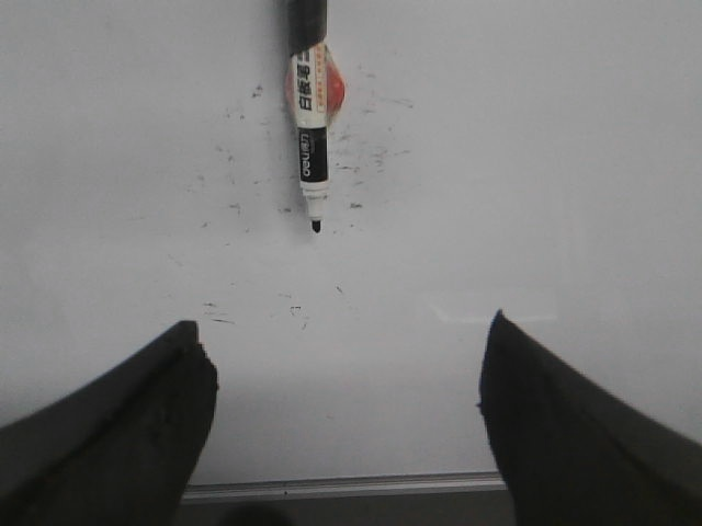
Next: point (348, 302) or point (359, 43), which is closer to the camera? Comparing point (348, 302) and point (359, 43), the smaller distance from the camera belongs to point (359, 43).
is the camera less than 60 centimeters away from the whiteboard located at (550, 166) yep
Point (251, 163) closer than 50 centimeters to the lens? yep
Is the distance from the camera to point (285, 100) greater than the distance to point (665, 399)? nope
